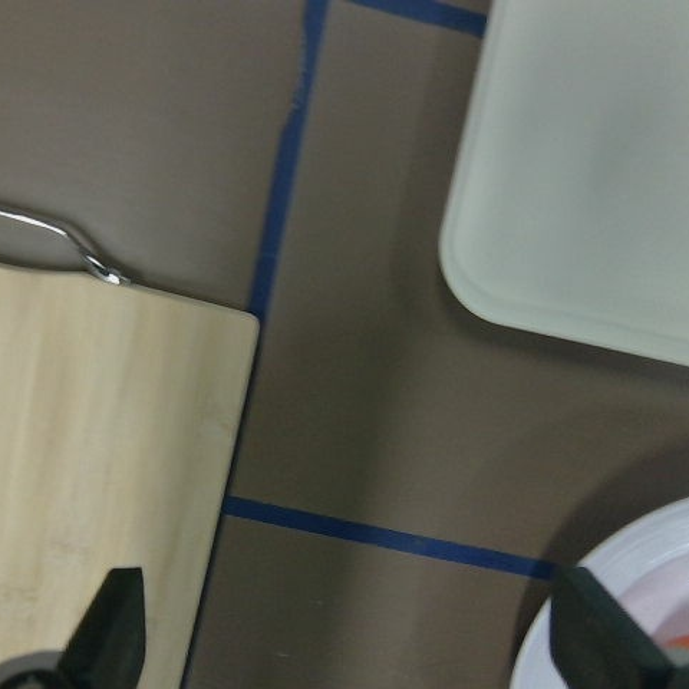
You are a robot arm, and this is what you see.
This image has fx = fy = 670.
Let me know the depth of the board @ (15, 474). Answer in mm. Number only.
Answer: 320
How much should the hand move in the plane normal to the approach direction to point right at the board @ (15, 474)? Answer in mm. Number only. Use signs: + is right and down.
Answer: [-146, 22]
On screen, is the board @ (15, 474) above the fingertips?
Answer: yes
